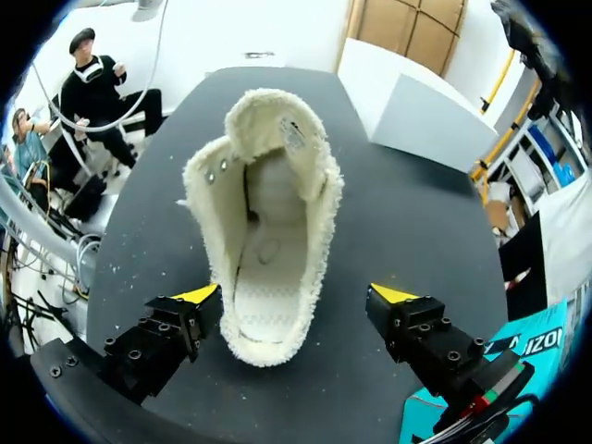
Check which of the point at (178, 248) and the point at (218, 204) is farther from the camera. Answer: the point at (178, 248)
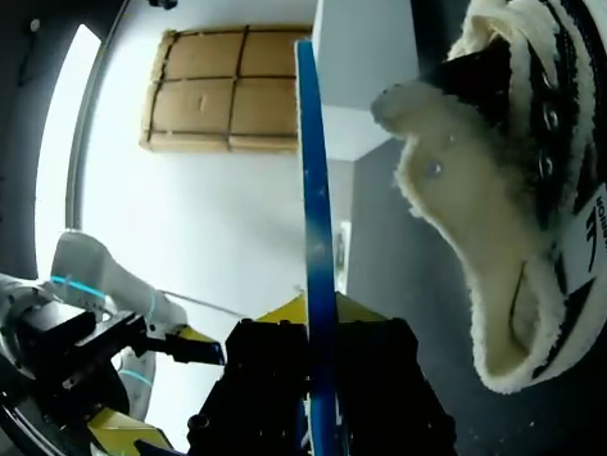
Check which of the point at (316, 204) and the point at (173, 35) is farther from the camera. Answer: the point at (173, 35)
